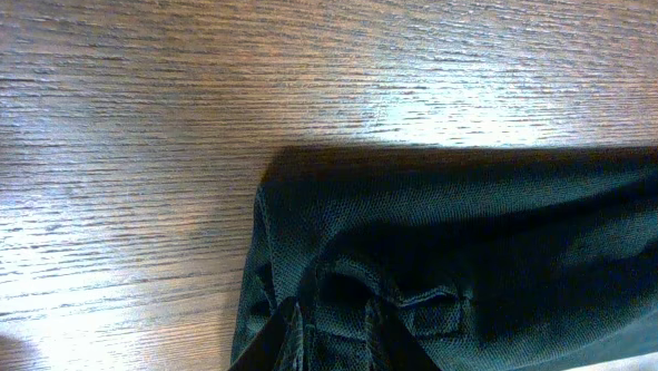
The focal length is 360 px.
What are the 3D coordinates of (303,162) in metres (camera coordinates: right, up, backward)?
(-0.007, 0.007, -0.103)

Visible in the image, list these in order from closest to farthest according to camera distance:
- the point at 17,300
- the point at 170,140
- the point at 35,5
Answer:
the point at 35,5 < the point at 170,140 < the point at 17,300

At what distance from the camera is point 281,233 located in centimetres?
10.3

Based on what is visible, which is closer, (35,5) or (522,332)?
(35,5)

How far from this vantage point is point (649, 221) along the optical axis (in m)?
0.140

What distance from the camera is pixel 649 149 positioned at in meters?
0.134

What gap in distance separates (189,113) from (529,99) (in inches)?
3.79

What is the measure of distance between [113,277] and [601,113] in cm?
16.8

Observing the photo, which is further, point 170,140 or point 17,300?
point 17,300

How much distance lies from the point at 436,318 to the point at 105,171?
10.8 centimetres

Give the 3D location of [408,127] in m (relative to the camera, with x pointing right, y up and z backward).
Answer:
(0.023, 0.017, -0.104)

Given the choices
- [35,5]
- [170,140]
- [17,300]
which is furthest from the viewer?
[17,300]

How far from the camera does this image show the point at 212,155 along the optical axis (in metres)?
0.095

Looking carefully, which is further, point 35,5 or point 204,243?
point 204,243

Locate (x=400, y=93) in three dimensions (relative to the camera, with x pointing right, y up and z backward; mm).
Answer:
(19, 25, -96)

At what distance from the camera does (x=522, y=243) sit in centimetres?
13.2

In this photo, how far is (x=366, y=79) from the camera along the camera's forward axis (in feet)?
0.300

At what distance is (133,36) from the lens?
0.074 meters

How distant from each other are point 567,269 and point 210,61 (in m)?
0.145

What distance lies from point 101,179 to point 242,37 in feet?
0.169

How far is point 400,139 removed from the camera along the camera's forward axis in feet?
0.347

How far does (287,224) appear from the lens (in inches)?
4.08

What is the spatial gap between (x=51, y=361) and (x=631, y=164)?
0.753 ft
